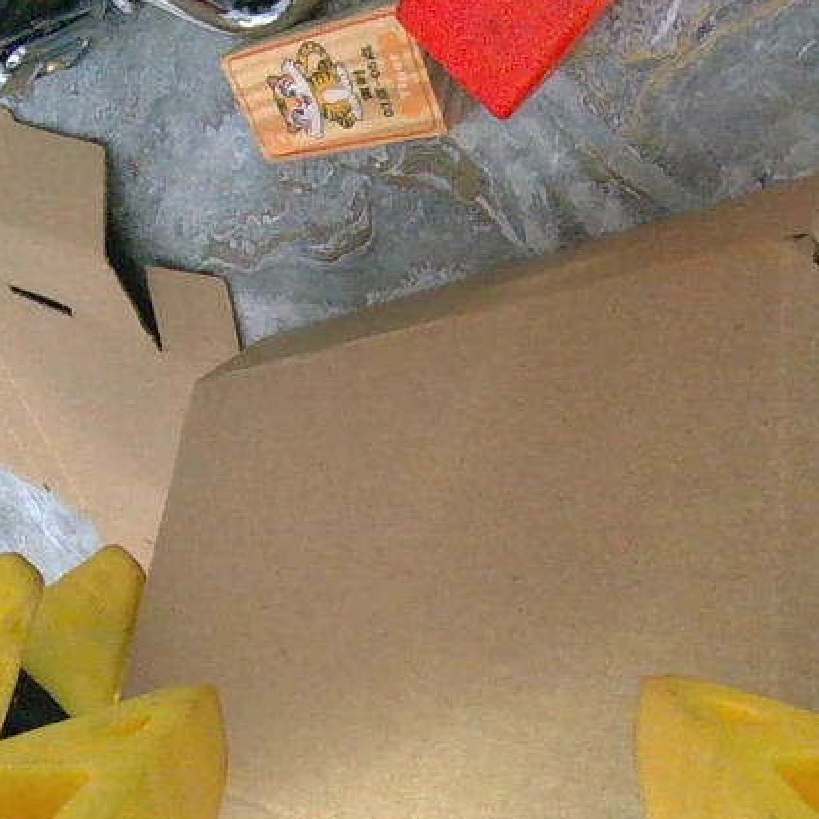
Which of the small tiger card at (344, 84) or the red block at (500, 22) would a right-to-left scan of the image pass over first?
the red block
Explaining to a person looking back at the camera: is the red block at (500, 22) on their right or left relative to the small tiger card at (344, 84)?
left
